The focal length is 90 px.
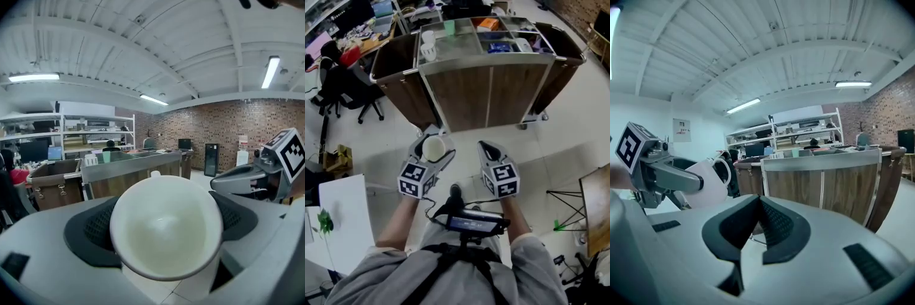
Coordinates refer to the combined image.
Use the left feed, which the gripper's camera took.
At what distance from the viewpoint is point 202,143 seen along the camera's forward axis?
2.98 metres

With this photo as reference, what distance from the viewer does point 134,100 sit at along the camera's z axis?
3449mm

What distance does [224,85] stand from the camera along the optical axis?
196.5 cm

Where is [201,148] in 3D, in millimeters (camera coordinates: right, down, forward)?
(1733, -113, 3025)

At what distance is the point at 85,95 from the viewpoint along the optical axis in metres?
2.31

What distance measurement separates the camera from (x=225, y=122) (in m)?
2.32

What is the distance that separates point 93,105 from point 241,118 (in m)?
6.42

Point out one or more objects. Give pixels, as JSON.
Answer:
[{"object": "white cup", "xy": [165, 225]}]

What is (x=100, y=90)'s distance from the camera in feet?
8.25

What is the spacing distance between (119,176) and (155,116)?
4.48 meters

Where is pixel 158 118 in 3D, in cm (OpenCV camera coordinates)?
(29.1, -165.9, 433.5)

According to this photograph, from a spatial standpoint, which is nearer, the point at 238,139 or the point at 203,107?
the point at 238,139

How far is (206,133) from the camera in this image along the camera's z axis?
2.83m

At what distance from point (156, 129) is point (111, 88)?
105.86 inches

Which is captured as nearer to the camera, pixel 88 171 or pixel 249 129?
pixel 88 171

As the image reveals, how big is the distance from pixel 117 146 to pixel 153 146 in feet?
7.75

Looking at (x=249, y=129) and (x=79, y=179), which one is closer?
(x=79, y=179)

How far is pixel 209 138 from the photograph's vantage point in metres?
2.78
